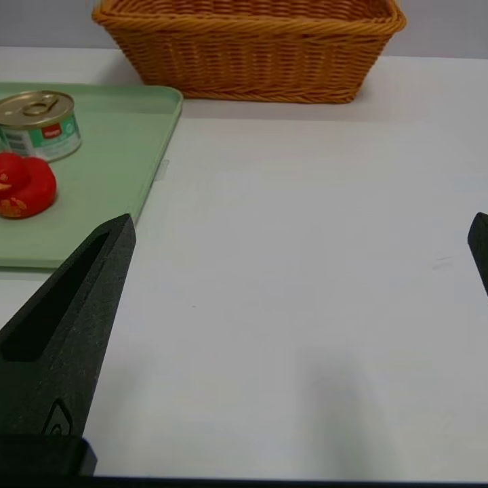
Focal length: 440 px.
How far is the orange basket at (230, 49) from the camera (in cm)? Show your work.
Physical span ≈ 24.4 cm
Edges: (123, 51), (381, 51)
Span in the image = 381 - 123 = 258 px
Distance from the camera = focal length · physical span / span in the image = 440 · 24.4 / 258 = 41.6 cm
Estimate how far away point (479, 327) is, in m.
0.240
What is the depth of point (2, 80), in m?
0.504
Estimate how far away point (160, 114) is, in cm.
43.0
